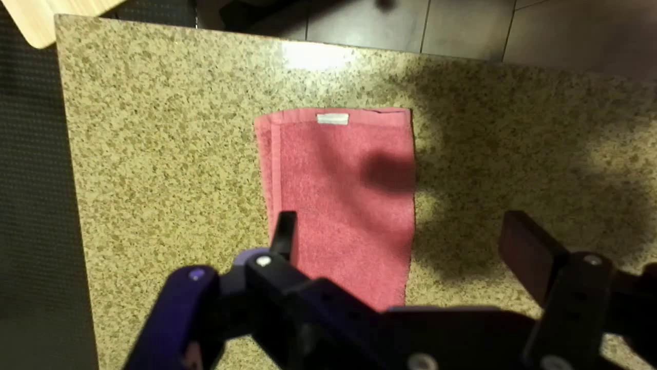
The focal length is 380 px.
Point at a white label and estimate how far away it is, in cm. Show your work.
Position in the image: (332, 118)
Edge pixels: (316, 119), (348, 119)
Size in pixels = 348 − 316 = 32 px
Physical size ≈ 2.9 cm
Distance from the camera = focal length × physical size / size in pixels = 380 × 2.9 / 32 = 34.4 cm
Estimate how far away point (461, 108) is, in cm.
34.0
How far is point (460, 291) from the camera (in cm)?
39.8
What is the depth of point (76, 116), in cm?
38.6
